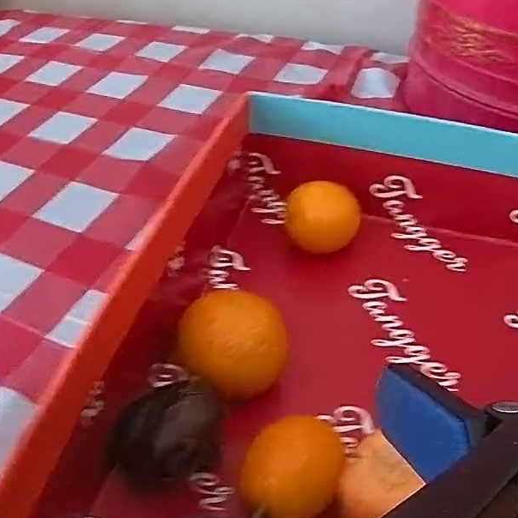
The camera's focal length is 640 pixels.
Q: Width across the yellowish fruit located at [320, 209], please. Use cm. Return JSON.
A: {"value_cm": 3.3}
Q: depth from camera for the yellowish fruit located at [320, 209]
Use cm. Return JSON.
A: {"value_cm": 26.8}
